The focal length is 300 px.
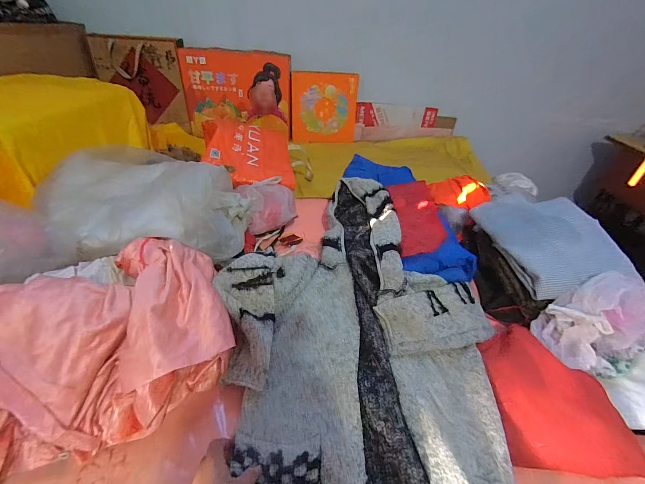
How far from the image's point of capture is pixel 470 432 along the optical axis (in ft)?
1.52

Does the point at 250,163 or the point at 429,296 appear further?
the point at 250,163

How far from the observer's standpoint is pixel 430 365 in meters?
0.54

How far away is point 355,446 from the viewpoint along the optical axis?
449 mm

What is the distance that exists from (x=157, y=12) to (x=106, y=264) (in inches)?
54.29

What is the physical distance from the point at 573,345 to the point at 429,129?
4.067 feet

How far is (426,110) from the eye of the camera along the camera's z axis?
4.827 ft

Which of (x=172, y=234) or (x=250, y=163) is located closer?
(x=172, y=234)

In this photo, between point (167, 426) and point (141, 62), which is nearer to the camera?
point (167, 426)

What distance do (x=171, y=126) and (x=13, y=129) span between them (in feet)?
2.38

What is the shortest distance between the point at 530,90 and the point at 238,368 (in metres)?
2.13

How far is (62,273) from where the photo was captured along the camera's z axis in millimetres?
540

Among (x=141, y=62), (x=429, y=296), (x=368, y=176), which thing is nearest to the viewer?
(x=429, y=296)

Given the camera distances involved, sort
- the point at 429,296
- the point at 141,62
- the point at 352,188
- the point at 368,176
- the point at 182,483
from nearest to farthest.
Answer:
the point at 182,483
the point at 429,296
the point at 352,188
the point at 368,176
the point at 141,62

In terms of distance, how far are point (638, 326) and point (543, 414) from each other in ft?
0.87

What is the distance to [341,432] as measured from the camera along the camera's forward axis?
461 millimetres

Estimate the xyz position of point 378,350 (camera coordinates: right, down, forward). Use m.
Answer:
(0.098, 0.189, 0.535)

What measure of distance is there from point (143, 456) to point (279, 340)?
0.25 metres

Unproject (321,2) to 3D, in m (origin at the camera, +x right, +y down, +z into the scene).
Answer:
(-0.005, -1.170, 1.489)

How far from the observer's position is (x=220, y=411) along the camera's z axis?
0.49 metres

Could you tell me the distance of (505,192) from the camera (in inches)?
34.03

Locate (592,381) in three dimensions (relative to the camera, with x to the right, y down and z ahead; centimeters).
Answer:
(45.3, 23.4, 51.2)

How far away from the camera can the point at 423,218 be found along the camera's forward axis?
77.1cm
